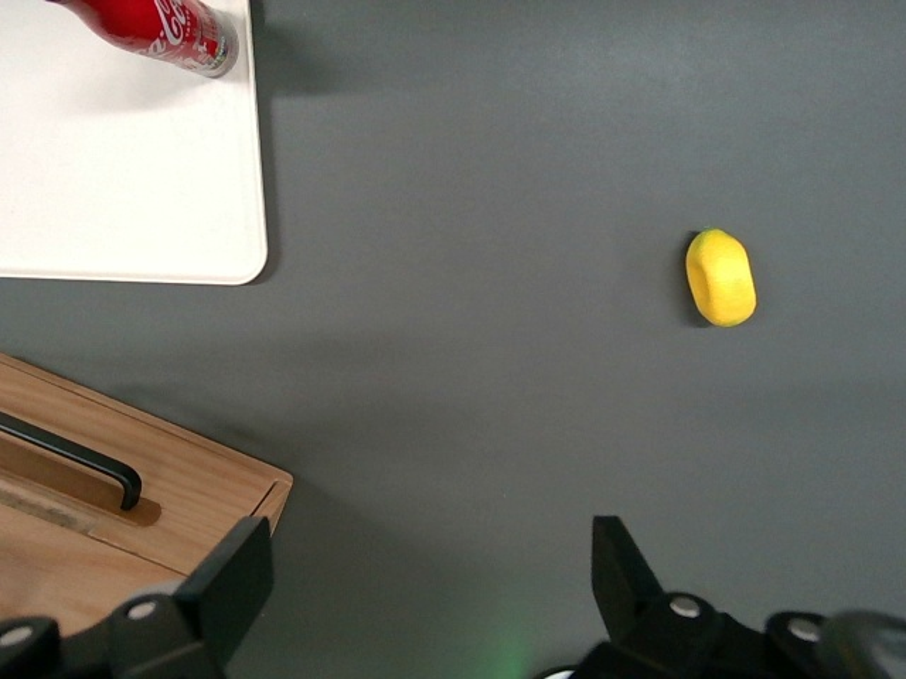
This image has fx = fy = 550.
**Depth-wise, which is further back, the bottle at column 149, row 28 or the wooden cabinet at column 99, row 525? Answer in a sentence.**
Given the bottle at column 149, row 28 and the wooden cabinet at column 99, row 525, the farther one from the lens is the wooden cabinet.

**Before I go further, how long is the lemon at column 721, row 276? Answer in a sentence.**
Measured along its longest side, the lemon at column 721, row 276 is about 0.083 metres.

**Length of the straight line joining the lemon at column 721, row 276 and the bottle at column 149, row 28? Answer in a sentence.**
The vector from the lemon at column 721, row 276 to the bottle at column 149, row 28 has a length of 0.447 metres.

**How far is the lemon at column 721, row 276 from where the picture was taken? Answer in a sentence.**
The distance between the camera and the lemon at column 721, row 276 comes out to 0.441 metres.

